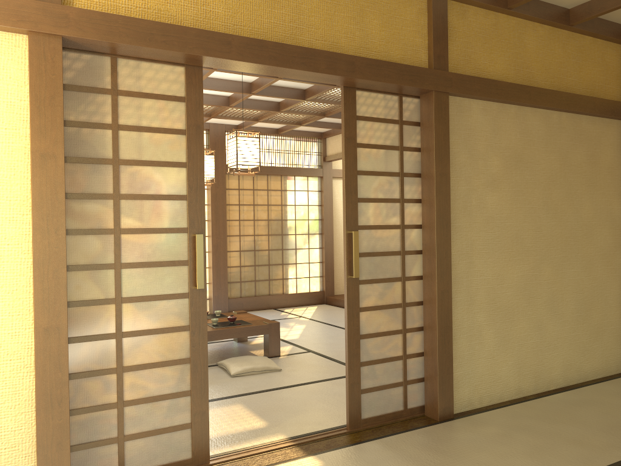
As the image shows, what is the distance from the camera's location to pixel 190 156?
2.98m

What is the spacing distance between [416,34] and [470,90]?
1.79 ft

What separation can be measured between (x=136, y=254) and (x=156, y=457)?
43.2 inches

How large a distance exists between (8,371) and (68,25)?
5.28 feet

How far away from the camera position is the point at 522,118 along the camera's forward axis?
4.13 meters

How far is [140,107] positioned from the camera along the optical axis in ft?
9.37

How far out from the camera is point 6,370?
2434 millimetres

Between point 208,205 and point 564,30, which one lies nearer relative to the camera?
point 564,30

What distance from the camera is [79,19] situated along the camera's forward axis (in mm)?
2524

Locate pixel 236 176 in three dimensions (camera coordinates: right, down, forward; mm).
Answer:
(-1199, -915, 8682)

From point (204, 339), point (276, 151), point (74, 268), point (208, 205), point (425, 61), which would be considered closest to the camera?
point (74, 268)

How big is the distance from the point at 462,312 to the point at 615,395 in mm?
1444

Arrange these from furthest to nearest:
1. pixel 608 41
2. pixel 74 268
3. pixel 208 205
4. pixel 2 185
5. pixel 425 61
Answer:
pixel 208 205 → pixel 608 41 → pixel 425 61 → pixel 74 268 → pixel 2 185

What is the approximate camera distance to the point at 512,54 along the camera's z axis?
4078 mm

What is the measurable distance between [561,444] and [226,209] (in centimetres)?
632

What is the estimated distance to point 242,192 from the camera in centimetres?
873

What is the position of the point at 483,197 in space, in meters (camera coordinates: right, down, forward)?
(1.26, -0.26, 3.92)

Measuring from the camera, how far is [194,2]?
9.42 feet

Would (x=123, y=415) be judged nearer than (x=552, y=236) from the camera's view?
Yes

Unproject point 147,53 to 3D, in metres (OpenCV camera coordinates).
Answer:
(-0.84, -0.92, 2.76)

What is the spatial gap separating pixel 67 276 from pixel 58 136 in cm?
69

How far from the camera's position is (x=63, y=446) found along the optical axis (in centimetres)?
251
